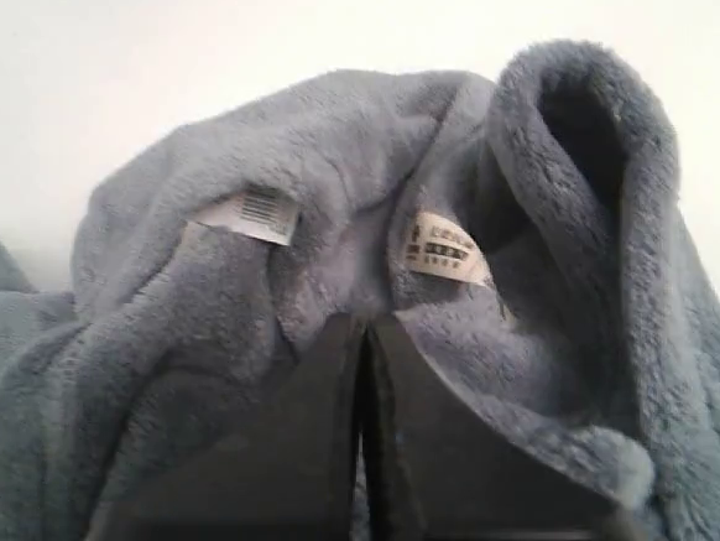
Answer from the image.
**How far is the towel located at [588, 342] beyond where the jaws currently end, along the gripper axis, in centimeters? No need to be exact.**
approx. 6 centimeters

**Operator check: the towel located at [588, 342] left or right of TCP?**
right

